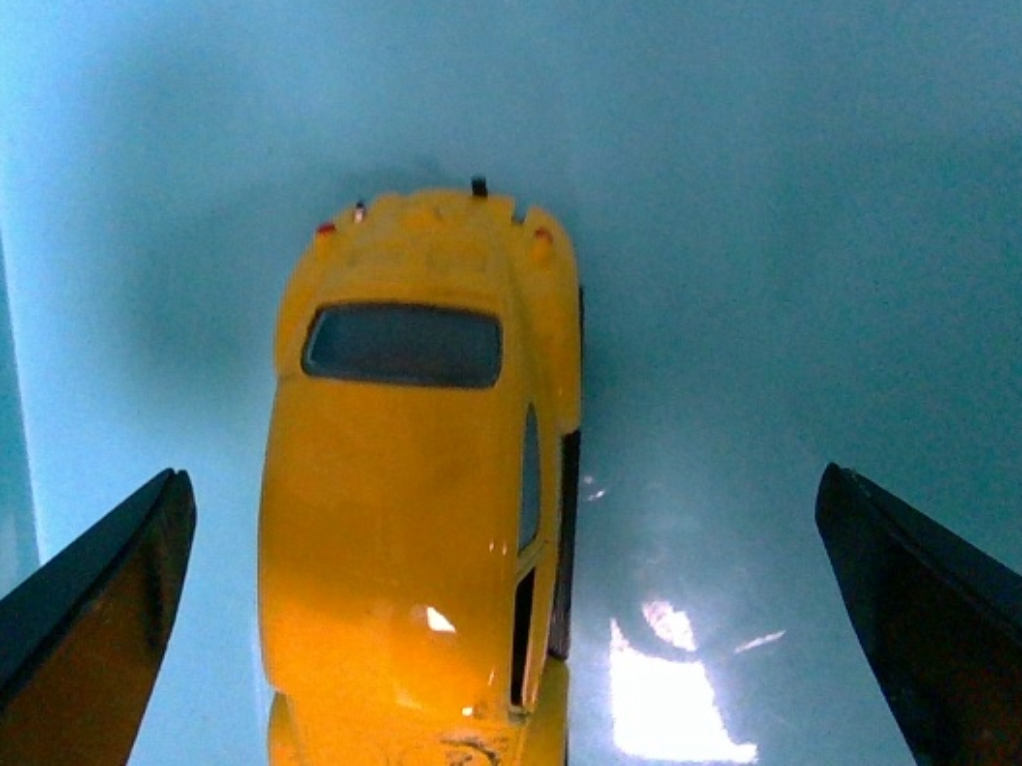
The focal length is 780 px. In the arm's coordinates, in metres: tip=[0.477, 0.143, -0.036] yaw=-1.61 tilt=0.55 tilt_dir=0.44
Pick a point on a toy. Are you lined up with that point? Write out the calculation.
Toy: pixel (420, 478)
Spot straight below the gripper: (490, 475)
Offset right in the image ≈ -0.007 m
Offset up in the image ≈ 0.002 m
Image right, in the arm's axes = (cos(yaw), sin(yaw)) = (cos(-1.61), sin(-1.61)) = (-0.039, -0.999)
Image up, in the arm's axes = (-sin(yaw), cos(yaw)) = (0.999, -0.039)
Move = offset right · image right + offset up · image up = -0.007 · (-0.039, -0.999) + 0.002 · (0.999, -0.039) = (0.002, 0.007) m
Goal = tip + move = (0.477, 0.143) + (0.002, 0.007) = (0.479, 0.150) m
Length of the move = √(0.002² + 0.007²) = 0.007 m
Lined up (within 0.02 m)? 0.007 < 0.02, so yes
